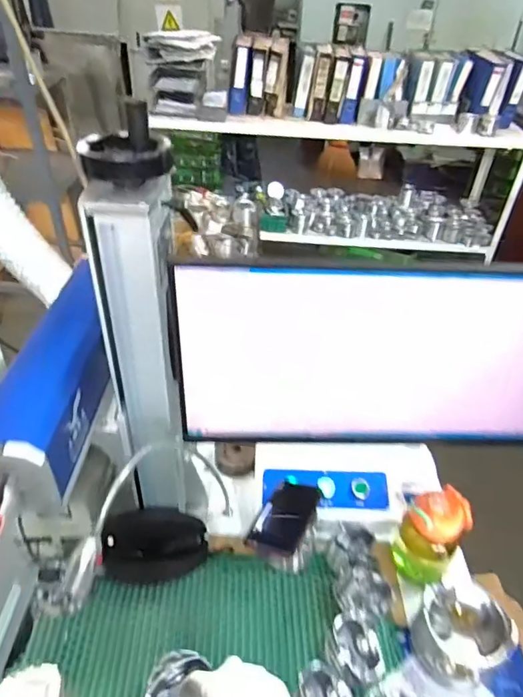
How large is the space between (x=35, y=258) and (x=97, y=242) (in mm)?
411

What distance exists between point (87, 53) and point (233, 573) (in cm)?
247.7

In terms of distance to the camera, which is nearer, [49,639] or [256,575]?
[49,639]

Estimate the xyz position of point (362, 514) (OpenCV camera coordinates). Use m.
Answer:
(0.175, 0.287, 0.855)

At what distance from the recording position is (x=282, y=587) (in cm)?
75.5

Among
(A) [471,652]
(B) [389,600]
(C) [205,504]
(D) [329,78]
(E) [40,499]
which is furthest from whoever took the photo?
(D) [329,78]

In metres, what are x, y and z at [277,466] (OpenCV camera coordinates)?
(0.028, 0.213, 0.887)

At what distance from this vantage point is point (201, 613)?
715mm

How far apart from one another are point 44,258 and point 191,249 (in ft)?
4.31

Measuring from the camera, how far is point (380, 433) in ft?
2.34

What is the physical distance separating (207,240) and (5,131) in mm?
995

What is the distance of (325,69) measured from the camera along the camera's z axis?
8.271ft

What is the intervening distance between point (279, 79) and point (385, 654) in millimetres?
2621

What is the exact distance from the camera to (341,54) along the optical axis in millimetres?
2458

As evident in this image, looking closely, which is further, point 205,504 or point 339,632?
point 205,504

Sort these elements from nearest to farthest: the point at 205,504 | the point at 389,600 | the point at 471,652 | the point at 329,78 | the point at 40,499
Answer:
the point at 40,499, the point at 471,652, the point at 389,600, the point at 205,504, the point at 329,78

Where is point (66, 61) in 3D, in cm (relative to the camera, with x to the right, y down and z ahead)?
(-94.5, -139.0, 239.0)

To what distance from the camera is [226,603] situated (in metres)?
0.73

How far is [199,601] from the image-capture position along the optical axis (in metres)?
0.73

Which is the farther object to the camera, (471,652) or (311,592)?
(311,592)

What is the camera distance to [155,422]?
670 mm

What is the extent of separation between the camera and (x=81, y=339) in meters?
0.63

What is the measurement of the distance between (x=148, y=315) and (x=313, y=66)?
2.47 m
